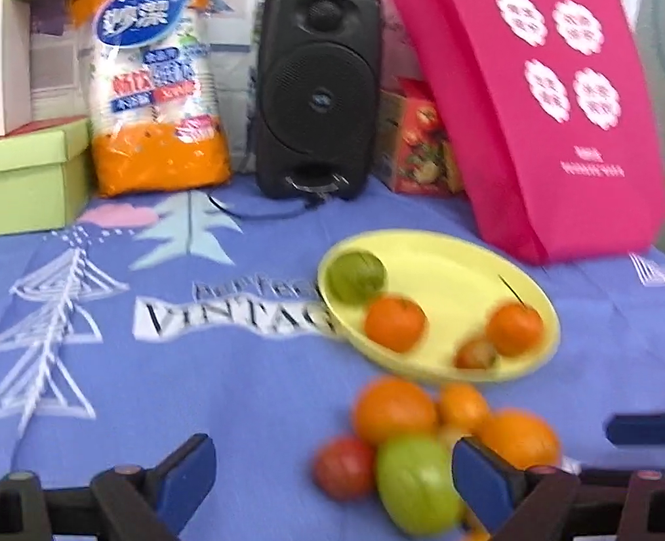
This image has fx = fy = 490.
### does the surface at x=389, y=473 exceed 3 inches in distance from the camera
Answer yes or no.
Yes.

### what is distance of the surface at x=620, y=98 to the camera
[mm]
The depth is 514 millimetres.

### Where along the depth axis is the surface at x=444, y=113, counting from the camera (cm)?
48.8 centimetres from the camera.

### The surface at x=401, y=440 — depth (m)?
0.207 metres from the camera.

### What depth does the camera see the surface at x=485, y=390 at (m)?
Maybe 0.293 metres.

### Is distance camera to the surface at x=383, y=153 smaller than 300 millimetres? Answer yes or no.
No.

